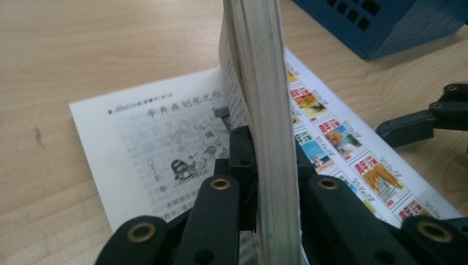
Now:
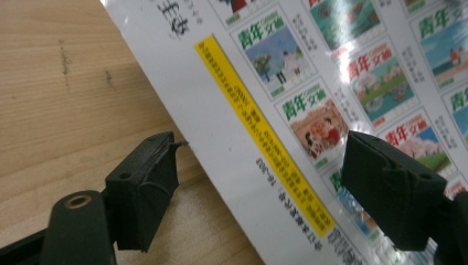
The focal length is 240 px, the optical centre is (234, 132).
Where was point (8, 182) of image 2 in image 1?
out of view
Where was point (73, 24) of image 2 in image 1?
[7, 83]
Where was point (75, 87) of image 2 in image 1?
[1, 149]
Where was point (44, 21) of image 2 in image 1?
out of view
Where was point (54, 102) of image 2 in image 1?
out of view
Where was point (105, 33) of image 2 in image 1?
[40, 89]
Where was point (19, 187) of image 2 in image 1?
out of view
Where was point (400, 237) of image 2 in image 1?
on the gripper
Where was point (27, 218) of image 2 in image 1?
out of view
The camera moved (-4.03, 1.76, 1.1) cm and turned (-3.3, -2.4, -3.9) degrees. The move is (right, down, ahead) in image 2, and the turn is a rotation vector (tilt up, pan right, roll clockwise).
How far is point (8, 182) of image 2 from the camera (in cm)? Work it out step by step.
Same point in image 1: out of view, so can't triangulate
Estimated depth ≈ 10.2 cm
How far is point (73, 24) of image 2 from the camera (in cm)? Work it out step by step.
Same point in image 1: (7, 83)
Lens distortion: small
Without the rotation = (7, 83) rotated by (3.3, 2.4, 3.9) degrees = (26, 56)
Parallax in x = 26 - 73 = -47 px
Pixels from centre = 26 - 234 = -208 px
Depth = (focal length × move right - pixels from centre × move ahead) / parallax = (240 × (-4.03) - (-208) × 1.1) / (-47) = (-967.2 - (-228.8)) / (-47) = -738.4 / (-47) = 15.7 cm
